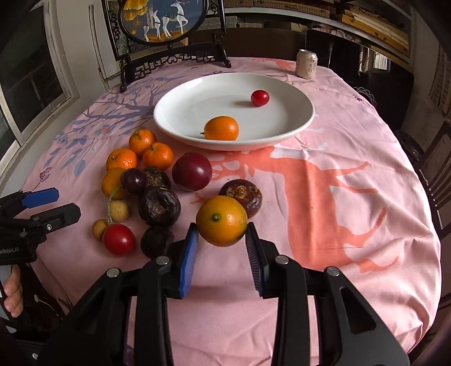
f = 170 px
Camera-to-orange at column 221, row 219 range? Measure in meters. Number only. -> 0.105
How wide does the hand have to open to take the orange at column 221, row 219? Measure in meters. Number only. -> 0.033
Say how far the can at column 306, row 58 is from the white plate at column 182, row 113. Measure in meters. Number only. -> 0.399
